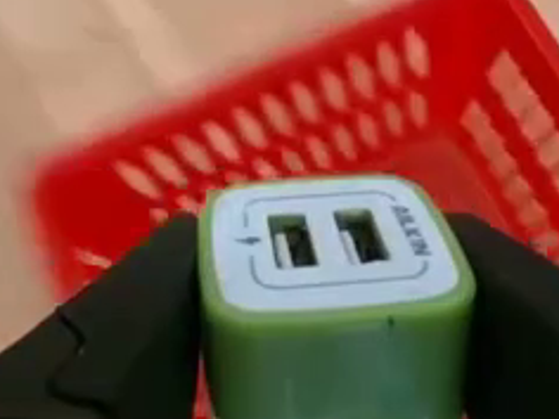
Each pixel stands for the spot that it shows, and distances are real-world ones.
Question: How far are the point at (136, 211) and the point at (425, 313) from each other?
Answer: Around 0.11 metres

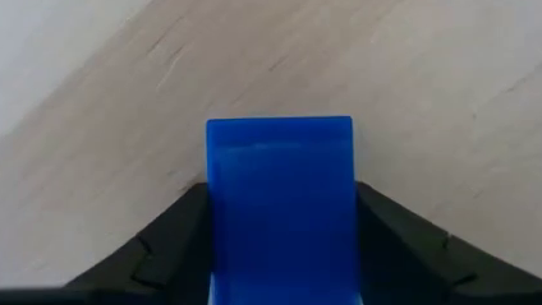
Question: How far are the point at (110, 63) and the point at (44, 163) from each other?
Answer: Around 0.03 metres

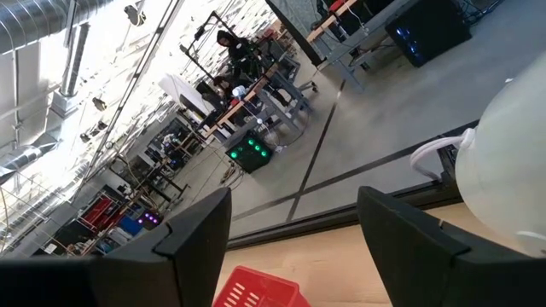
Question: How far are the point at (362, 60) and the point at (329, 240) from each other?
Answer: Around 3.04 metres

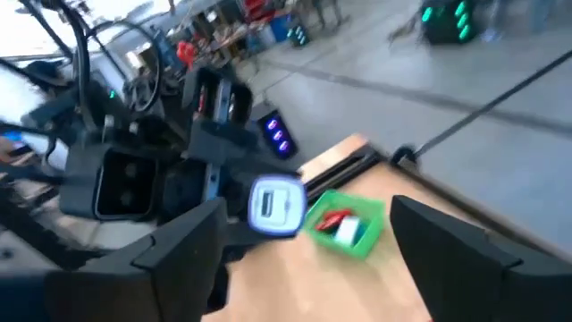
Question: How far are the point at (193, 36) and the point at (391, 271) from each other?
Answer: Around 5.81 metres

